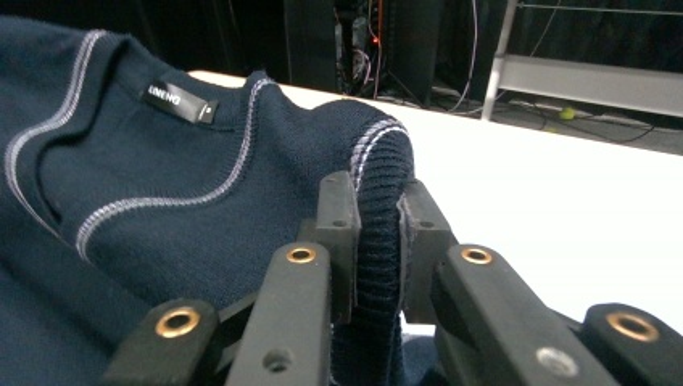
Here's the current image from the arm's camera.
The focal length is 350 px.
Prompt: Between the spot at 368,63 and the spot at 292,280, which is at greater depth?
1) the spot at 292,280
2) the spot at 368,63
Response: 2

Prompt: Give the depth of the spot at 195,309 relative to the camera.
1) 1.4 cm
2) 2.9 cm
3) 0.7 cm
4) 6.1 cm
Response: 4

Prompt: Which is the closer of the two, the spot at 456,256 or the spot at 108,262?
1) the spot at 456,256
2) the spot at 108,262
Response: 1

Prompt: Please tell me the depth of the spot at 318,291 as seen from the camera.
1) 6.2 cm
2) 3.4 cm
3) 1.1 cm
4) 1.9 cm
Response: 1

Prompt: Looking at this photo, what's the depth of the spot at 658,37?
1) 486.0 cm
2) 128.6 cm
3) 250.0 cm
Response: 2

